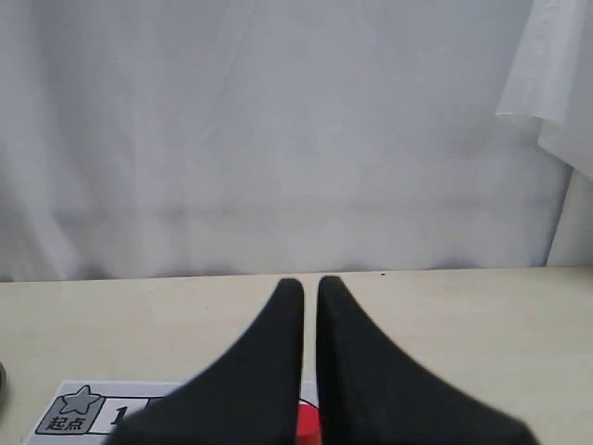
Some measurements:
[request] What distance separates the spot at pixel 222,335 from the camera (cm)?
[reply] The camera is 58.9 centimeters from the spot at pixel 222,335.
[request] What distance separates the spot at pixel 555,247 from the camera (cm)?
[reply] The camera is 73.1 centimeters from the spot at pixel 555,247.
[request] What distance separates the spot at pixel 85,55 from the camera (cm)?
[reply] The camera is 61.1 centimeters from the spot at pixel 85,55.
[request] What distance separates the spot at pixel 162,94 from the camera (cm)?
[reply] The camera is 63.3 centimeters from the spot at pixel 162,94.
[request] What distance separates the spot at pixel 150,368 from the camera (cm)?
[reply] The camera is 53.4 centimeters from the spot at pixel 150,368.
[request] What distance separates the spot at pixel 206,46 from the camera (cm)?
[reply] The camera is 60.9 centimeters from the spot at pixel 206,46.
